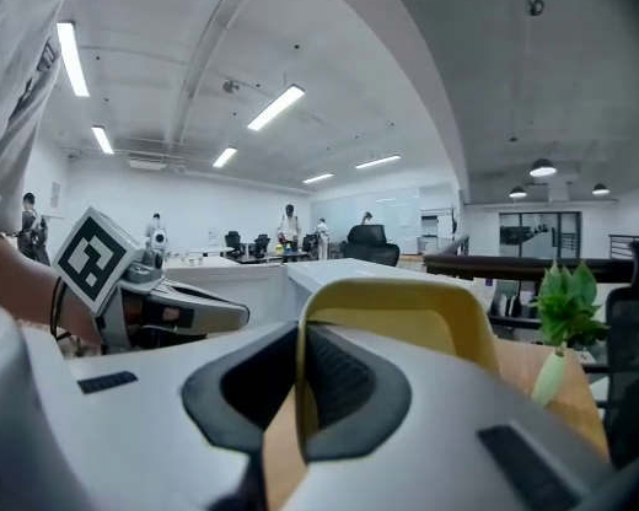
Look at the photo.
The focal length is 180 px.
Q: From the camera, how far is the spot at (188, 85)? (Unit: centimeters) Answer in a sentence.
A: The spot at (188, 85) lies at roughly 175.7 centimeters from the camera.
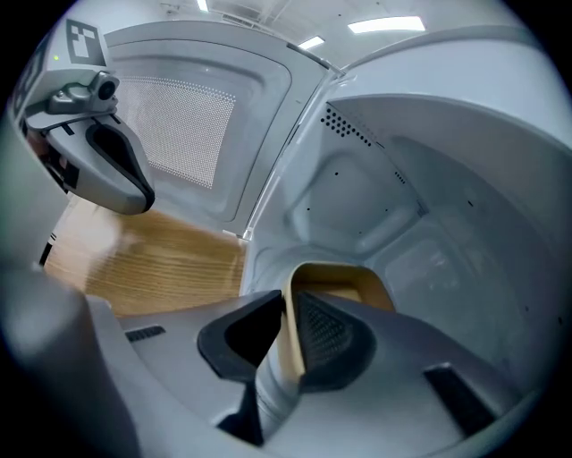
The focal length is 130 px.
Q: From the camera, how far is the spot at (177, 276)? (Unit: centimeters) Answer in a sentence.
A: The spot at (177, 276) lies at roughly 14.3 centimeters from the camera.
